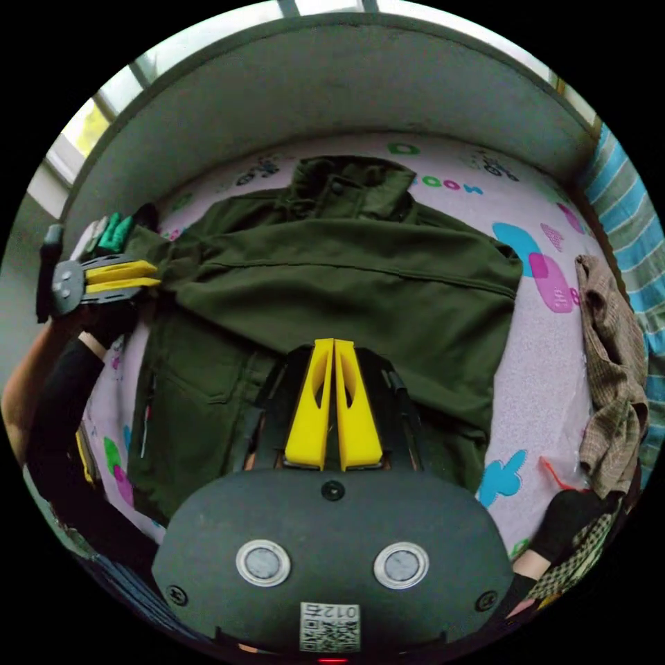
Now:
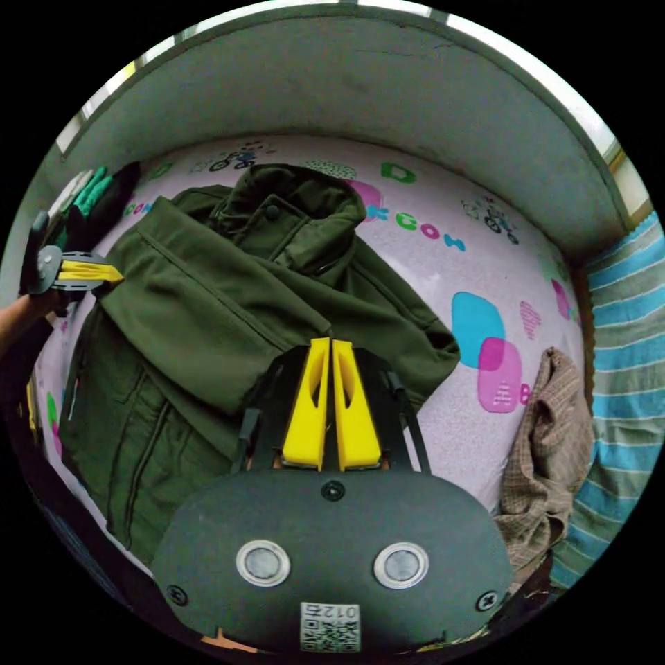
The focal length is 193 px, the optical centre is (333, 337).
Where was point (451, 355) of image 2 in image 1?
[517, 260]
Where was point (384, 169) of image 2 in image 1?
[391, 148]
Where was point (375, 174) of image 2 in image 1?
[387, 154]
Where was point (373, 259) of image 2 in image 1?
[426, 210]
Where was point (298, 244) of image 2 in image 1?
[372, 205]
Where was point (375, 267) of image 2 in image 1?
[431, 214]
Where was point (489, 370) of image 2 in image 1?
[542, 278]
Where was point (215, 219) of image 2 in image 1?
[282, 208]
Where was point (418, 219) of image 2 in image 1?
[438, 178]
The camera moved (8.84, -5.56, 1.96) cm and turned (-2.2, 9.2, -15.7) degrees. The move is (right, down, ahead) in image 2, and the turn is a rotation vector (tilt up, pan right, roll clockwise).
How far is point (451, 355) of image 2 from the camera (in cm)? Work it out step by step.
Match in image 1: (517, 260)
Lens distortion: too large to triangulate
Depth ≈ 16.4 cm
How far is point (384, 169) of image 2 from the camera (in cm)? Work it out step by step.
Match in image 1: (391, 148)
Lens distortion: too large to triangulate
Depth ≈ 27.2 cm
